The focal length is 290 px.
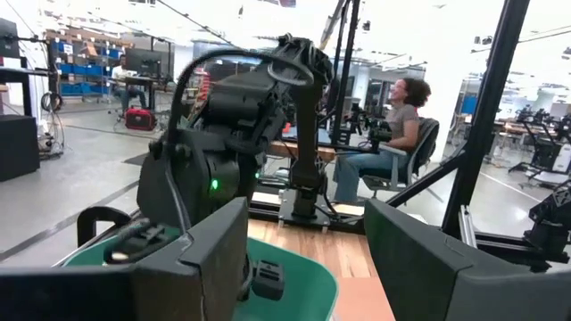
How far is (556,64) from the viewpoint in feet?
13.61

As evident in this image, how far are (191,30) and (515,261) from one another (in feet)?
17.74

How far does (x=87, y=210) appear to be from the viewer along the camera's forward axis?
0.58 metres

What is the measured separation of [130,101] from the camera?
533.3cm

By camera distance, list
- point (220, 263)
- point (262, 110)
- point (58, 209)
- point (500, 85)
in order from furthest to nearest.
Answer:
1. point (58, 209)
2. point (500, 85)
3. point (262, 110)
4. point (220, 263)

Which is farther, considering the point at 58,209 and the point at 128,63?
the point at 128,63

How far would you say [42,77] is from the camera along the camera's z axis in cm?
351.2

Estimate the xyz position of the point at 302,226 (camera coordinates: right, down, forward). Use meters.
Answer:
(0.038, 0.157, 0.708)

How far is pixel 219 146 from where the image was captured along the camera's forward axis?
25.1 centimetres

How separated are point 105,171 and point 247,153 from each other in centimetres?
353.8

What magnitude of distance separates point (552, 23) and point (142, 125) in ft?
21.03

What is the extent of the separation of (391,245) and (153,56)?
18.687 ft

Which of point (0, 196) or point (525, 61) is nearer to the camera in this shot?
point (0, 196)

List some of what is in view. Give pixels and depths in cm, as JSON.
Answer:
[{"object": "table", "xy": [348, 259], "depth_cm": 59.6}]

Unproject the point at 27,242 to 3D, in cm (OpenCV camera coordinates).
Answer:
(-168.3, 51.9, 184.7)

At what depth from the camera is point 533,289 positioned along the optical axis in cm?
4.3

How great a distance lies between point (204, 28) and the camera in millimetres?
4889

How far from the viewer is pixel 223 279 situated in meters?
0.08
